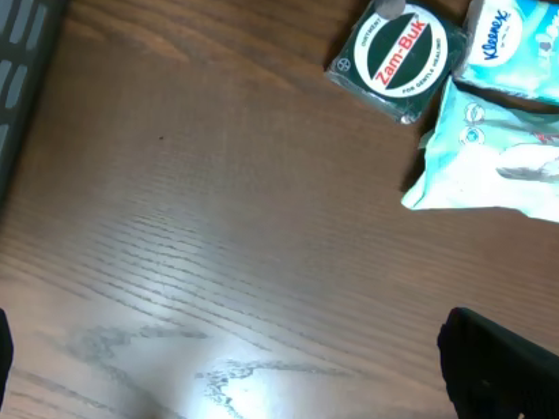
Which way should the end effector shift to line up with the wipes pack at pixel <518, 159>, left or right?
right
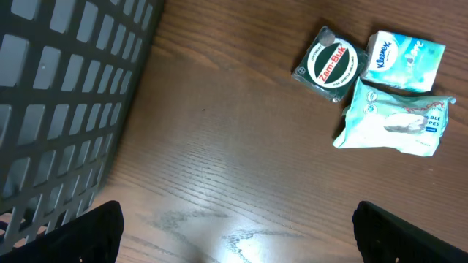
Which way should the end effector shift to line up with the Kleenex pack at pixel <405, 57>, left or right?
right
